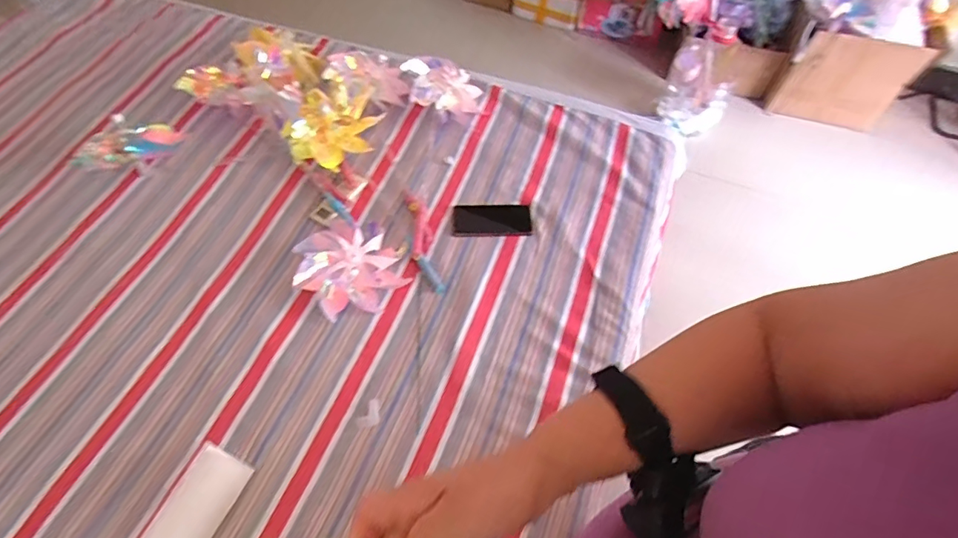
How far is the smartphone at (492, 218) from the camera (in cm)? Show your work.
Edges: (451, 220), (532, 220)
True size across the view ~ 17.1 cm
Size in the image = 532 - 451 = 81 px
Focal length ~ 490 px
Distance = focal length * true size / size in the image = 490 * 17.1 / 81 = 103.4 cm
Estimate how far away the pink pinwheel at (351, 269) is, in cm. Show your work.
Edges: (292, 278), (411, 278)
True size across the view ~ 22.6 cm
Size in the image = 411 - 292 = 119 px
Distance = focal length * true size / size in the image = 490 * 22.6 / 119 = 93.1 cm
